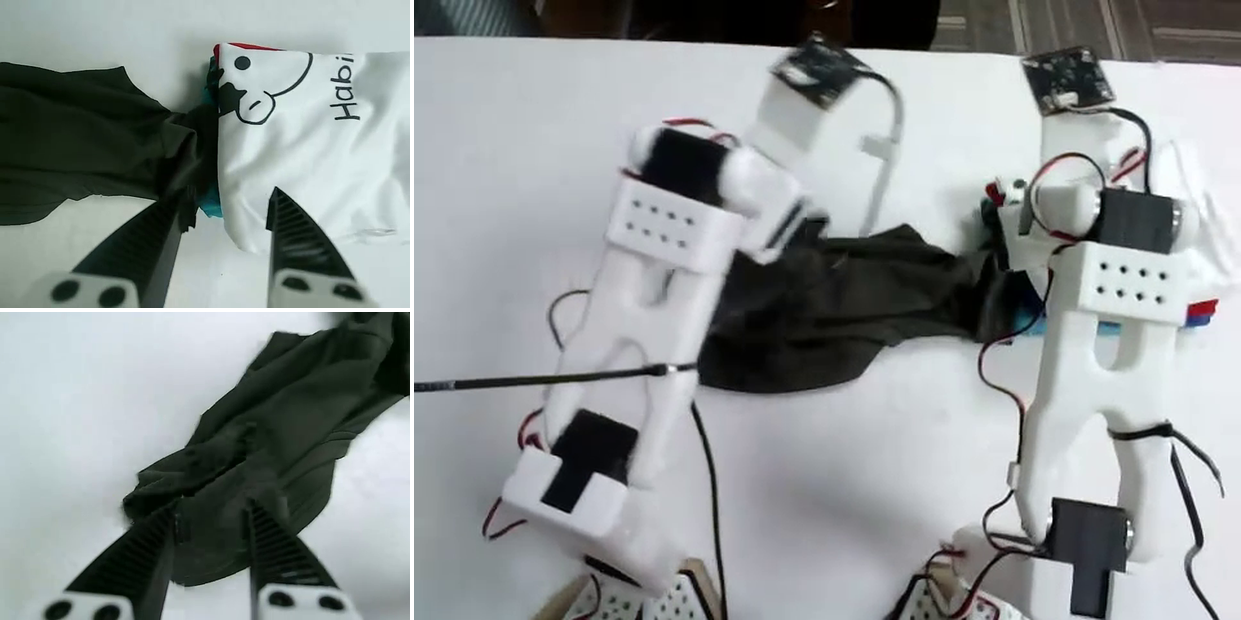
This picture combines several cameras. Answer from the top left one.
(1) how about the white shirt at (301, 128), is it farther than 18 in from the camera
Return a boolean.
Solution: False
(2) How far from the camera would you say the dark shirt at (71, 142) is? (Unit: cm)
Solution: 23.4 cm.
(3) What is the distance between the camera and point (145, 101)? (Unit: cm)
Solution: Its depth is about 24.8 cm.
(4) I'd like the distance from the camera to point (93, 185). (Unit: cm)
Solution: It's about 24.3 cm away.
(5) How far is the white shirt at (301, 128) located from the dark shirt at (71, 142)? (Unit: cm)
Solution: They're about 17.8 cm apart.
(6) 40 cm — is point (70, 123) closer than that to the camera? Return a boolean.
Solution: True
